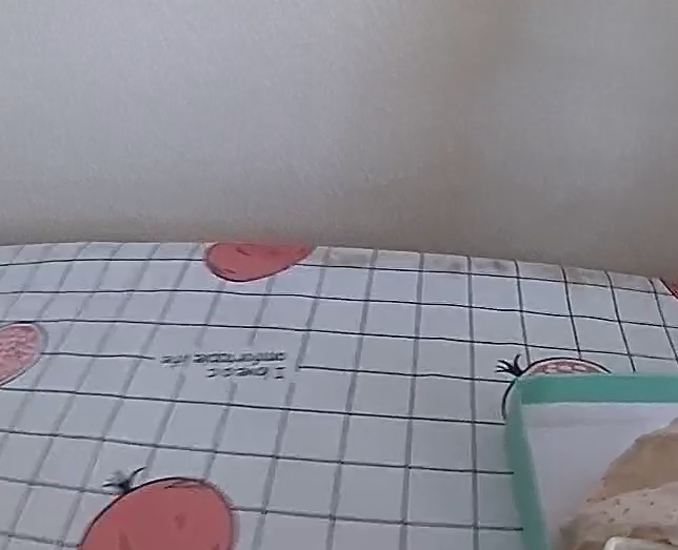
Input: How far from the camera would you say the spot at column 98, row 202 is in centimetres? A rough figure will do. Digits only.
Output: 49
Input: How much distance separates the camera from the spot at column 271, row 387 in centimetres? A rough figure will do. Digits only.
Output: 31
Input: What's the length of the vector from the spot at column 464, row 134 to the spot at column 546, row 76 in centimetres? A rough figure will do. Digits only.
Output: 7
Input: The spot at column 546, row 76 — depth in centimetres? A rough figure will do. Digits only.
Output: 39
Input: Which sits closer to the camera, the spot at column 610, row 468 or the spot at column 306, row 59, in this frame?
Output: spot at column 610, row 468
Input: From this vantage point, how far off is the spot at column 464, row 134 in centimetres? A rough figure will do. Digits only.
Output: 42
